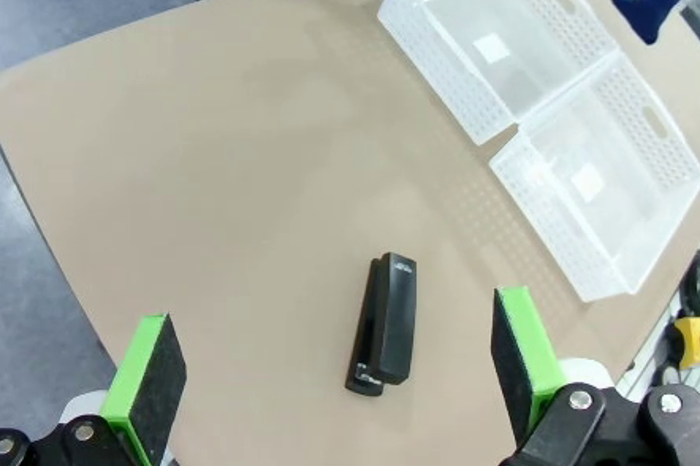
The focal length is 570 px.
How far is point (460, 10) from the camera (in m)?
0.707
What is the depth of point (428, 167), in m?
0.578
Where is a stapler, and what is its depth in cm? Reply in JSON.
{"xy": [384, 322], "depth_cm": 43.4}
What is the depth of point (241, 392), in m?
0.423
